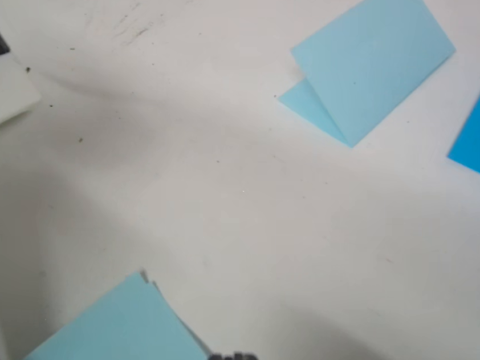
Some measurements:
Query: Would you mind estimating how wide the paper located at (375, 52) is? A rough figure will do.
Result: 63 millimetres
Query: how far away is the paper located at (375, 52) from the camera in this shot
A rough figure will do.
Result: 236 millimetres
